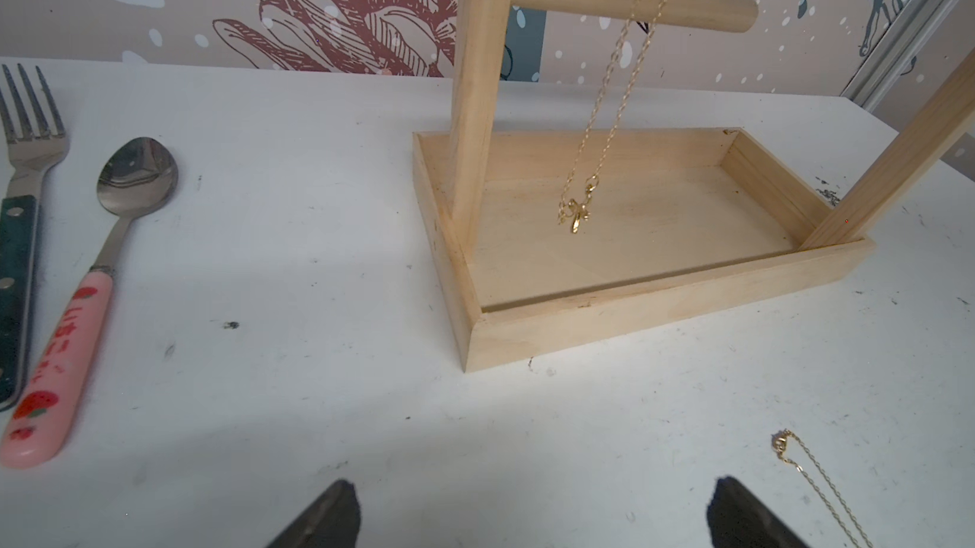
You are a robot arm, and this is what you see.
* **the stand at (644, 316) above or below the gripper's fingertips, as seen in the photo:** Above.
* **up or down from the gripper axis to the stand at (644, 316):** Down.
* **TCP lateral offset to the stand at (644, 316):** 6.4 cm to the right.
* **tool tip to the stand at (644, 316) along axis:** 12.9 cm.
